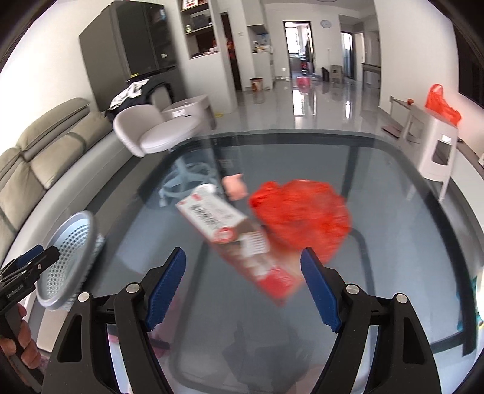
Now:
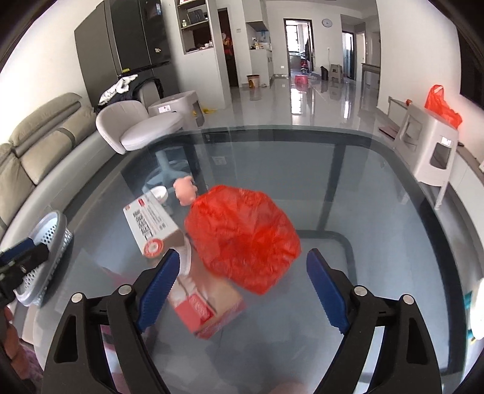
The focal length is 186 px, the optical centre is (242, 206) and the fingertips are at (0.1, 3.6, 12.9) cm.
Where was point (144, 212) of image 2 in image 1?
[204, 205]
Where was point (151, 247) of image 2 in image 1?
[220, 235]
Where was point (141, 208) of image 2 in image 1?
[200, 202]
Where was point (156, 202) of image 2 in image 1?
[214, 196]
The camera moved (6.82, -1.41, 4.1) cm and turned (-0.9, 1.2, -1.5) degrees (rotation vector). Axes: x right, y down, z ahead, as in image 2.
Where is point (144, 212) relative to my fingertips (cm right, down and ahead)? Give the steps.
Same point in image 1: (204, 205)
Lens distortion: too large to triangulate
Depth by eye ≈ 22.1 cm
Right of the camera ≈ -12.9 cm
Down from the camera ≈ 0.7 cm
Offset = (right, down, depth) − fingertips = (-12.9, 0.7, 22.1) − (0.1, 3.6, 12.9) = (-13.0, -2.9, 9.2) cm
Is that point where the fingertips would close? no
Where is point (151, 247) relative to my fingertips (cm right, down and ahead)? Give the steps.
Same point in image 1: (220, 235)
Lens distortion: too large to triangulate
Depth by eye ≈ 18.0 cm
Right of the camera ≈ -9.9 cm
Down from the camera ≈ 4.4 cm
Offset = (right, down, depth) − fingertips = (-9.9, 4.4, 18.0) − (0.1, 3.6, 12.9) = (-10.0, 0.8, 5.1) cm
Is that point where the fingertips would close? no
